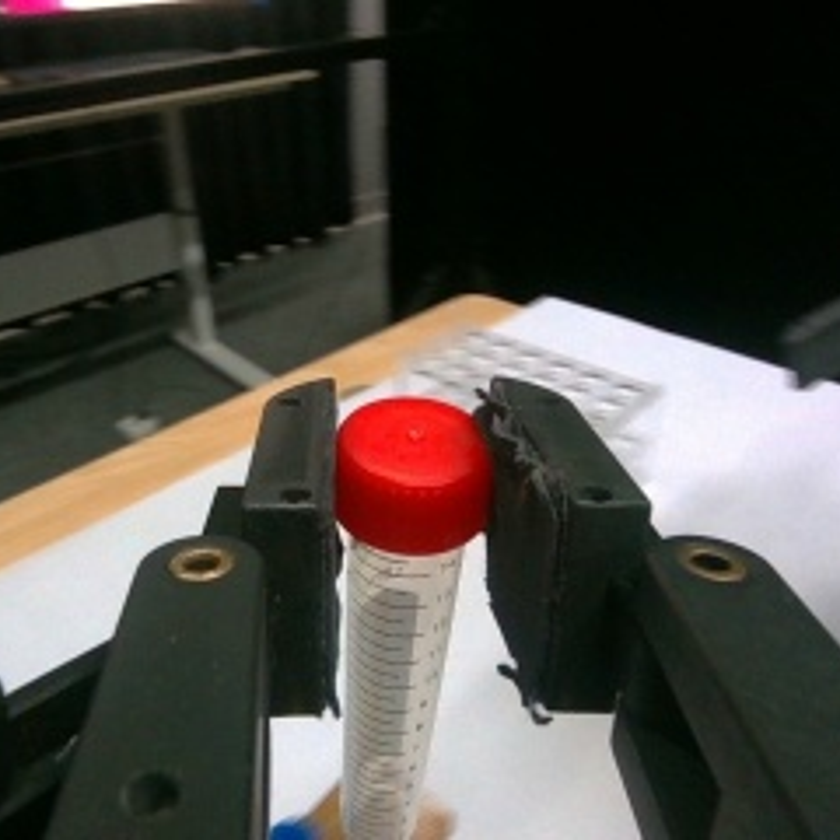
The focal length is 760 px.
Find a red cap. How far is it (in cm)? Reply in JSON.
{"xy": [414, 481], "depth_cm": 8.8}
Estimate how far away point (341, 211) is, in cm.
281.8
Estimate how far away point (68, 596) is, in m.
0.444
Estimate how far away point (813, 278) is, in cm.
94.6
